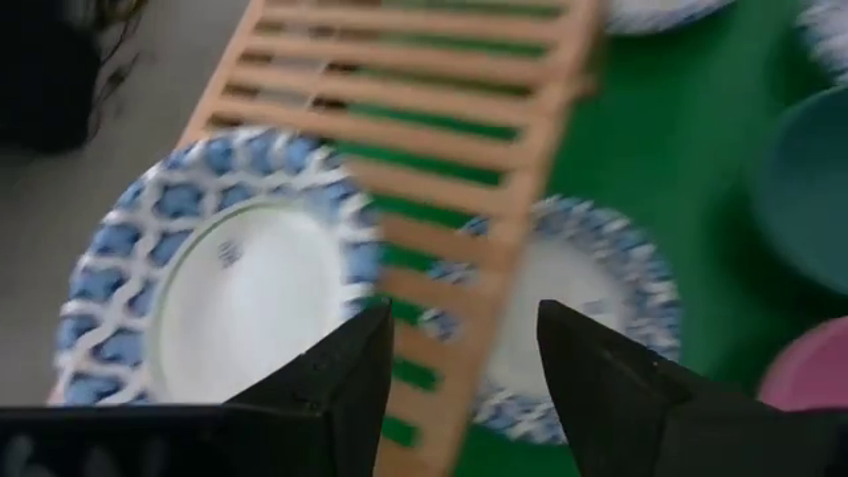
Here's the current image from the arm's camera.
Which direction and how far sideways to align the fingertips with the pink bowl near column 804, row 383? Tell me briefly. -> Probably 8.6 inches right.
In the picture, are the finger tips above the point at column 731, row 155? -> No.
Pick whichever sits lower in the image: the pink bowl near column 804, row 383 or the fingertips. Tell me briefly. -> The pink bowl near column 804, row 383 is lower in the image.
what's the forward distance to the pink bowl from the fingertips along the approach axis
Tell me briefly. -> Estimated 4.6 inches.
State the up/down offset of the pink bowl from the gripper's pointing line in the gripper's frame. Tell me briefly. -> About 4.5 inches down.
